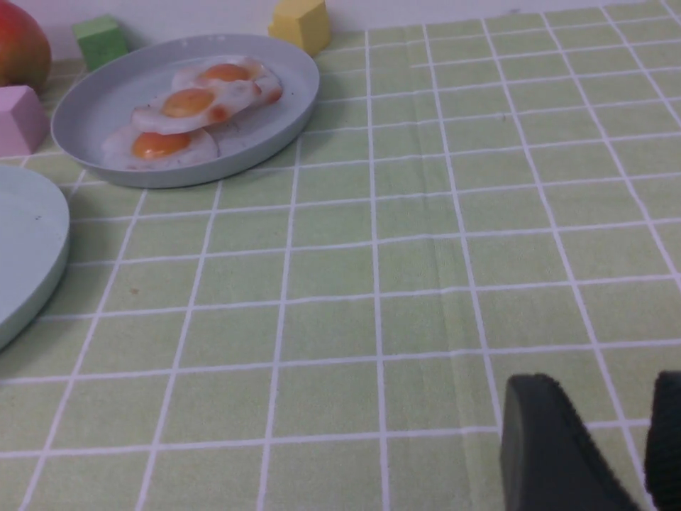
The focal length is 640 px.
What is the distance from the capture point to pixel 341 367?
0.948 feet

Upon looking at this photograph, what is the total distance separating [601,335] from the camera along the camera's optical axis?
0.286m

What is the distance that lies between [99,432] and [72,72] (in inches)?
14.64

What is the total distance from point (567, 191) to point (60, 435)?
28.5cm

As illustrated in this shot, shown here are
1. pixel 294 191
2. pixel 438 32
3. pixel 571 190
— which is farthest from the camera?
pixel 438 32

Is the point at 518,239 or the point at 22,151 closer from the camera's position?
the point at 518,239

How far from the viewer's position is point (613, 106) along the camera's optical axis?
1.366 ft

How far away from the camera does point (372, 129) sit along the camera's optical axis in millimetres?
430

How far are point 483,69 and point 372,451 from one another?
0.316m

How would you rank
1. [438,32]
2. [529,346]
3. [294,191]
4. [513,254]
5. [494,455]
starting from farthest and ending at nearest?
[438,32]
[294,191]
[513,254]
[529,346]
[494,455]

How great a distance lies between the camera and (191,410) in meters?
0.281

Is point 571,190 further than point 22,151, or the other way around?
point 22,151

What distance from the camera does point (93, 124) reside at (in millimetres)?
467

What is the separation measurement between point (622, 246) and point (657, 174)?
6.6 cm

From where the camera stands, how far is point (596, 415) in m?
0.258

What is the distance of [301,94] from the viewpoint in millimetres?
463

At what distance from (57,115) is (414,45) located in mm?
270

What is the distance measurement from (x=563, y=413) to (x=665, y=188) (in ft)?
1.001

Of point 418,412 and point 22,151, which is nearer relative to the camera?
point 418,412

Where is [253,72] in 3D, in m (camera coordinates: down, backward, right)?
(-0.138, -0.491, -0.066)

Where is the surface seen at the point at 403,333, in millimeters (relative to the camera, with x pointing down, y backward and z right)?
(37, -299, 29)

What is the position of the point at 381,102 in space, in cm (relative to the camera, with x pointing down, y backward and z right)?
(-10.7, -45.3, 2.9)

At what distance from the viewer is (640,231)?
0.331 metres
